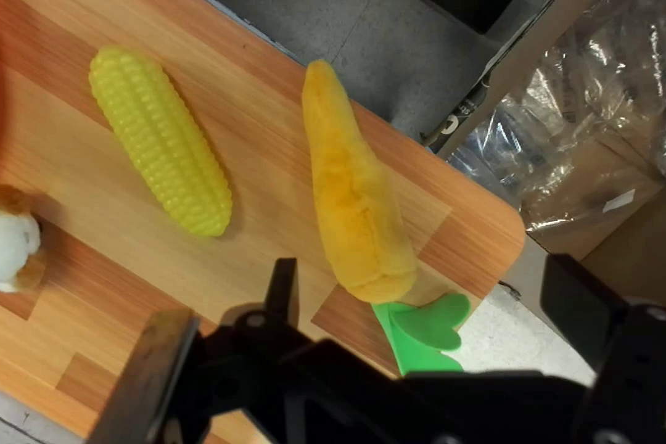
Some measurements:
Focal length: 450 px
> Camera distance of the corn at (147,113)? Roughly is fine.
19 centimeters
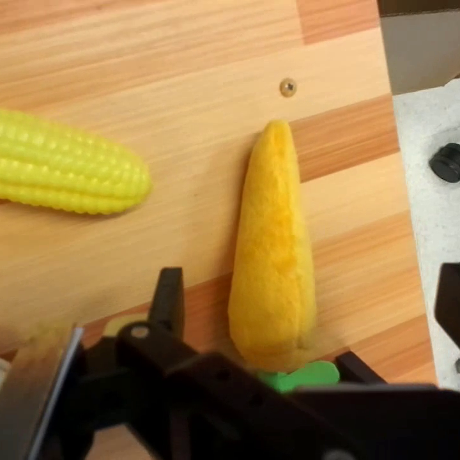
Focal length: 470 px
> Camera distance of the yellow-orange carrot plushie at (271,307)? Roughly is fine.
19 centimeters
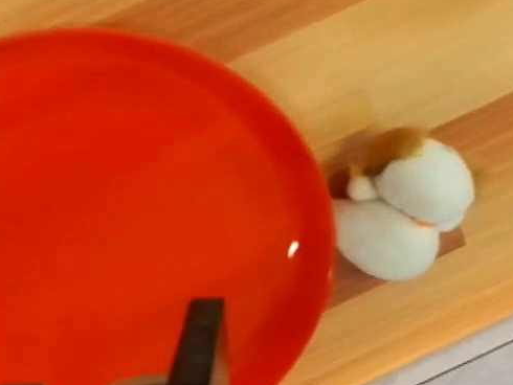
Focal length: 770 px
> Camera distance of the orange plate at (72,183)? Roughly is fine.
27 centimeters
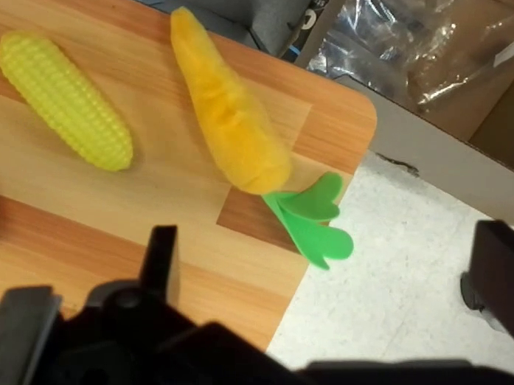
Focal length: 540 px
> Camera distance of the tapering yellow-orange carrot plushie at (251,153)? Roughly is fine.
29 centimeters
